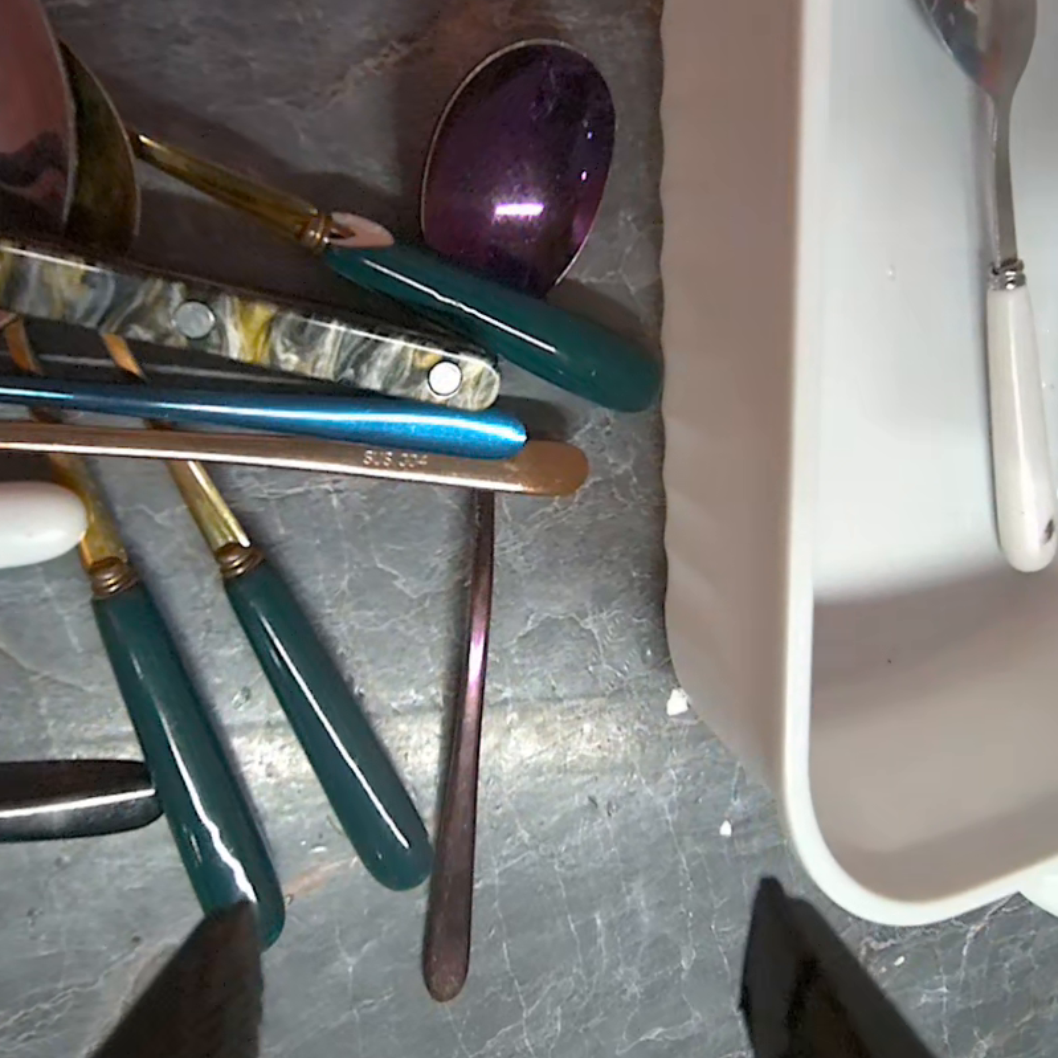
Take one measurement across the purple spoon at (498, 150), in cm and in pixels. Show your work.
True size: about 3.4 cm
Opposite edges: (437, 128), (603, 190)
Size in the image = sqrt((603 - 437)^2 + (190 - 128)^2) = 177 px
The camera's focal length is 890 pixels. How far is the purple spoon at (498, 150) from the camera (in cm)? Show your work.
Depth = focal length * true size / size in the image = 890 * 3.4 / 177 = 17.1 cm
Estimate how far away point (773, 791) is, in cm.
16.9
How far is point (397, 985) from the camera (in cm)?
21.9
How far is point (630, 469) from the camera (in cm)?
21.7
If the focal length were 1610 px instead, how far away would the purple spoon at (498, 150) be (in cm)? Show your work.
Depth = focal length * true size / size in the image = 1610 * 3.4 / 177 = 30.9 cm
